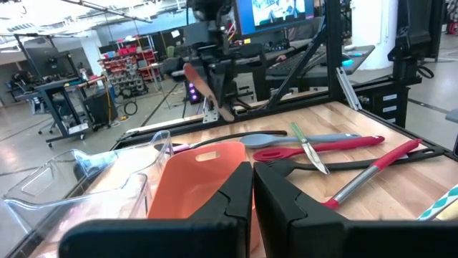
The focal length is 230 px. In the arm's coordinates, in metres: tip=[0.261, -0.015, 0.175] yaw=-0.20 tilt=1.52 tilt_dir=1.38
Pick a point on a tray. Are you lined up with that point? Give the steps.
Tray: pixel (200, 182)
Where the gripper would land if lowered straight down: below the image
Offset right in the image ≈ -0.105 m
Offset up in the image ≈ 0.260 m
Image right, in the arm's axes = (cos(yaw), sin(yaw)) = (cos(-0.20), sin(-0.20)) = (0.980, -0.199)
Image up, in the arm's axes = (-sin(yaw), cos(yaw)) = (0.199, 0.980)
Move = offset right * image right + offset up * image up = -0.105 * (0.980, -0.199) + 0.260 * (0.199, 0.980) = (-0.051, 0.276) m
New position = tip + move = (0.261, -0.015) + (-0.051, 0.276) = (0.210, 0.261) m
Length of the move = sqrt((-0.051)^2 + 0.276^2) = 0.281 m
Lined up (within 0.02 m)? 0.281 >= 0.02, so no
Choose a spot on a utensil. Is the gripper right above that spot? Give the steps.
Utensil: pixel (208, 90)
Where the gripper would land if lowered straight down: below the image
Offset right in the image ≈ -0.057 m
Offset up in the image ≈ 0.317 m
Image right, in the arm's axes = (cos(yaw), sin(yaw)) = (cos(-0.20), sin(-0.20)) = (0.980, -0.199)
Image up, in the arm's axes = (-sin(yaw), cos(yaw)) = (0.199, 0.980)
Move = offset right * image right + offset up * image up = -0.057 * (0.980, -0.199) + 0.317 * (0.199, 0.980) = (0.007, 0.322) m
New position = tip + move = (0.261, -0.015) + (0.007, 0.322) = (0.268, 0.307) m
Length of the move = sqrt(0.007^2 + 0.322^2) = 0.322 m
Lined up (within 0.02 m)? 0.322 >= 0.02, so no
